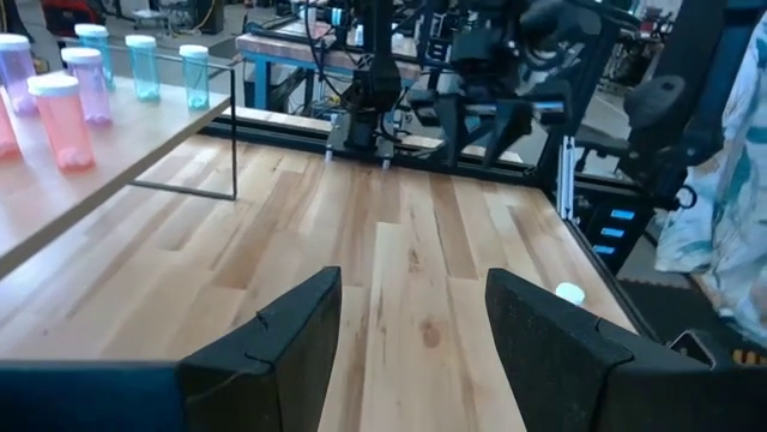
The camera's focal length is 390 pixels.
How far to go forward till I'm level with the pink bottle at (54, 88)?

6.8 in

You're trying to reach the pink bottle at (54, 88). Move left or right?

Left

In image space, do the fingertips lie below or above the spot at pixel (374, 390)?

Above

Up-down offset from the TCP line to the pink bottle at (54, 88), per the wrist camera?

Up: 2.0 in

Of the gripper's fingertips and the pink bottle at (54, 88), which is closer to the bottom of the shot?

The gripper's fingertips

